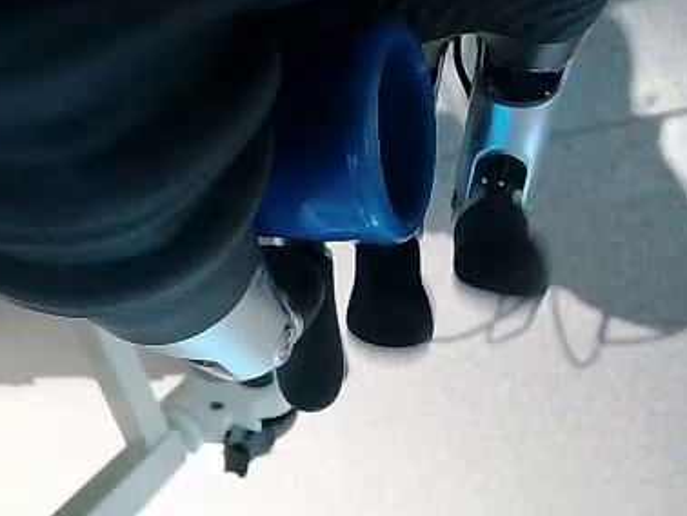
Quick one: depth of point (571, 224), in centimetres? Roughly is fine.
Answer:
about 54 centimetres
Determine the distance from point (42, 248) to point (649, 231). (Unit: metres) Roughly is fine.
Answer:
about 0.55 metres
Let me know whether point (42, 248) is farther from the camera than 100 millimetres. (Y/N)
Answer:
N
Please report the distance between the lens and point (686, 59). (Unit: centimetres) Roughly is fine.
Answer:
about 48 centimetres
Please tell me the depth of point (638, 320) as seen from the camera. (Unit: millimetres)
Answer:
about 544 millimetres
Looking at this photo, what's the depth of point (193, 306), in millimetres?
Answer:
about 81 millimetres
